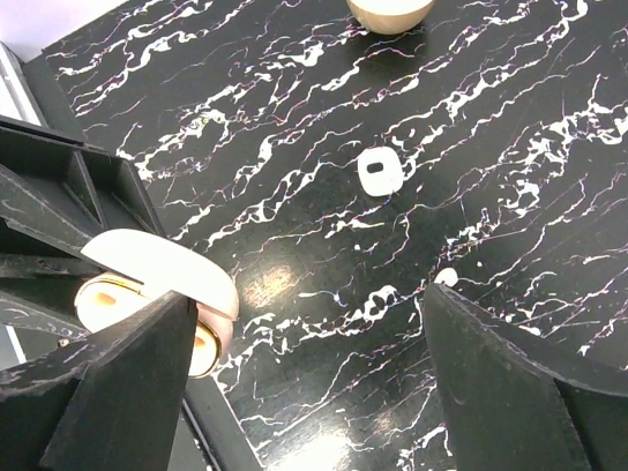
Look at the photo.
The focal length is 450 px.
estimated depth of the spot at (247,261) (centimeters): 48.9
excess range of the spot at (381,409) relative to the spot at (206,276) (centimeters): 27.8
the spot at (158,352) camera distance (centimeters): 11.1
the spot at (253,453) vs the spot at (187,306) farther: spot at (253,453)
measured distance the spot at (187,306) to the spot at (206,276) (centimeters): 1.9
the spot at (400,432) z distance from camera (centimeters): 42.3
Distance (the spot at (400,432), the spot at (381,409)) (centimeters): 2.6
